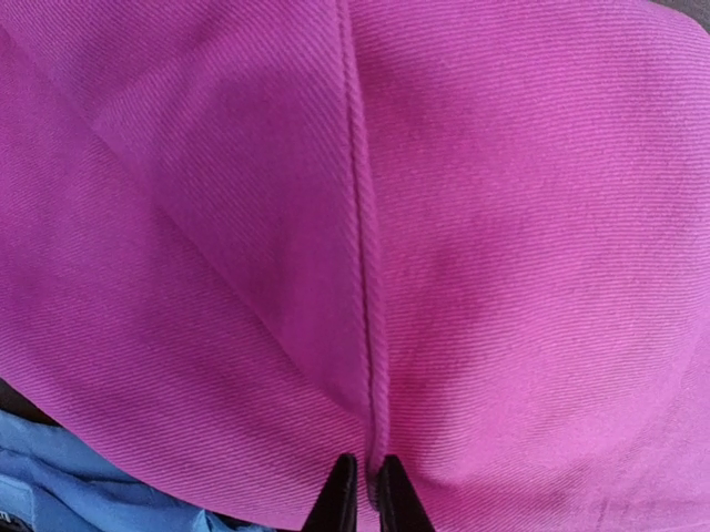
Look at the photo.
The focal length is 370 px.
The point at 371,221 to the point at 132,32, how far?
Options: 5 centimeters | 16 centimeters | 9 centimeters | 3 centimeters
9 centimeters
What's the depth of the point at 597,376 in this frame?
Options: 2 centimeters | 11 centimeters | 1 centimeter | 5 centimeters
11 centimeters
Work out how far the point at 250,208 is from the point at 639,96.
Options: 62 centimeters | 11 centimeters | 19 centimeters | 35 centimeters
11 centimeters
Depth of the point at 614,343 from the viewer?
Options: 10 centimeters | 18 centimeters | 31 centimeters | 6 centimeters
10 centimeters
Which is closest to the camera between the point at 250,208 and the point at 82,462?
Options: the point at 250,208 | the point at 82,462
the point at 250,208
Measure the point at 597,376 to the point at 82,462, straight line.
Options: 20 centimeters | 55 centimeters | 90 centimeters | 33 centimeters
20 centimeters
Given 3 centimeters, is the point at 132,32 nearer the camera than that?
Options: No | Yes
No
